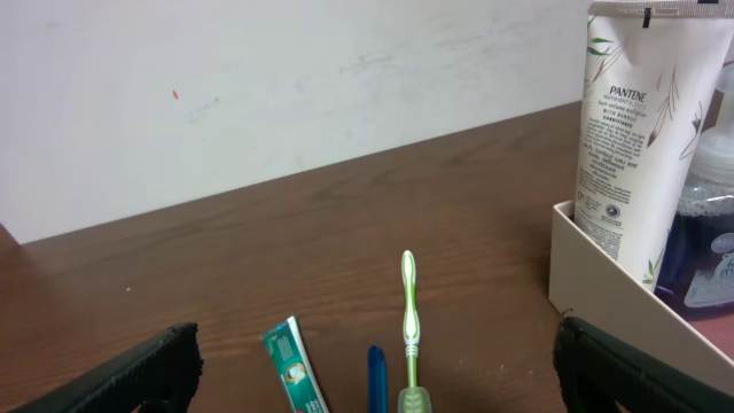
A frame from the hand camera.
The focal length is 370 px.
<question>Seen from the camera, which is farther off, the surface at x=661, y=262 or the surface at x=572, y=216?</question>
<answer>The surface at x=572, y=216 is more distant.</answer>
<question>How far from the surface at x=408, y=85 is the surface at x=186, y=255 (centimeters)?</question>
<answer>Looks like 40.4 cm.</answer>
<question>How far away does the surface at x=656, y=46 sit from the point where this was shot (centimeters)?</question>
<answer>Looks like 16.4 cm.</answer>
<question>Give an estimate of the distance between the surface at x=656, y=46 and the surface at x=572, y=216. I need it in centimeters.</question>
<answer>Around 11.8 cm, point to point.</answer>
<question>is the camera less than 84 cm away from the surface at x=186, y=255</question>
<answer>yes</answer>
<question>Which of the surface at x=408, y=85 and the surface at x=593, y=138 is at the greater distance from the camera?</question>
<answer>Farther: the surface at x=408, y=85</answer>
